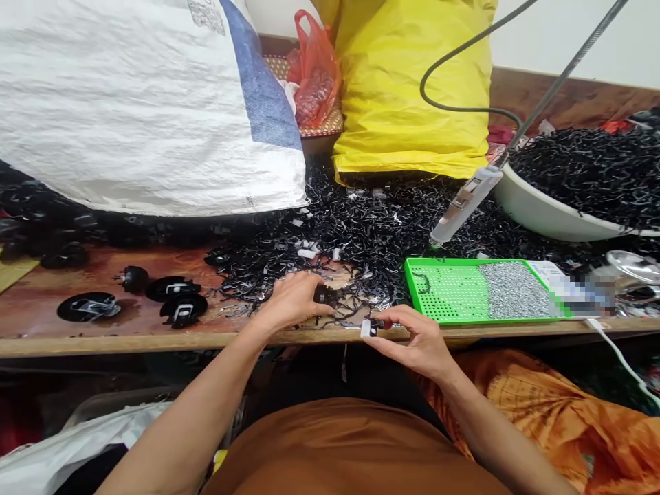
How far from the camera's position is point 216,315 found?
34.6 cm

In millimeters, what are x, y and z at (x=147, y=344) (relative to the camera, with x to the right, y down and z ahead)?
(-226, 163, 312)

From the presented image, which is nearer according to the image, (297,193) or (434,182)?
(297,193)

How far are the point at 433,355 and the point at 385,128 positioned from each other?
0.537m

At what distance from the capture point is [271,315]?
9.96 inches

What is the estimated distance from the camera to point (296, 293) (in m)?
0.277

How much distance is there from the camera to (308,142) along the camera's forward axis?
0.588 metres

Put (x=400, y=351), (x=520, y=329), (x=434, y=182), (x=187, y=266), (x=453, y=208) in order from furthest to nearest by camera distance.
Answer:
(x=434, y=182) > (x=187, y=266) > (x=520, y=329) > (x=453, y=208) > (x=400, y=351)

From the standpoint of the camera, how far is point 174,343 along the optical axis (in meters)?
0.314

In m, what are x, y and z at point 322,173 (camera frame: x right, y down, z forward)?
(-0.015, -0.239, 0.537)

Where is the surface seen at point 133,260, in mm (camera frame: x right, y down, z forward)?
(-333, 30, 426)

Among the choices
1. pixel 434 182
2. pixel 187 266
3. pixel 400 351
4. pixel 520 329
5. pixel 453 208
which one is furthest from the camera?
pixel 434 182

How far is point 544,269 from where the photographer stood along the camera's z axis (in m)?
0.369

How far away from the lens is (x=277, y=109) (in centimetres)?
37.3

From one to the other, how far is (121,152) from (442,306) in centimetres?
52.9

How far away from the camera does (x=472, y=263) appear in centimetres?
39.4

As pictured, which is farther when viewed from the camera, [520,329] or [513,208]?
[513,208]

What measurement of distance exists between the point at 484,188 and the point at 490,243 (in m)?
0.281

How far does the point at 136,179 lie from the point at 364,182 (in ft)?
1.235

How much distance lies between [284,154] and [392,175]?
235 mm

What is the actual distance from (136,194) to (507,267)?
611mm

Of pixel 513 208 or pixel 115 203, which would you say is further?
pixel 513 208

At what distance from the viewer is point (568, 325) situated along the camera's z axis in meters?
0.316
